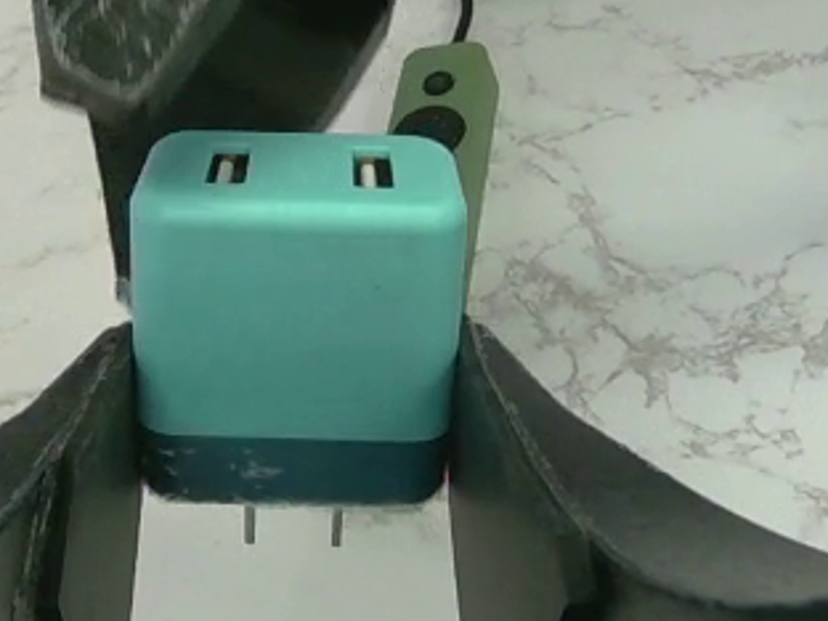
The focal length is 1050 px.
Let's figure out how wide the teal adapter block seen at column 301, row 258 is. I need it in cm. 3.9cm
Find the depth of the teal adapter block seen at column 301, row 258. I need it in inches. 4.8in
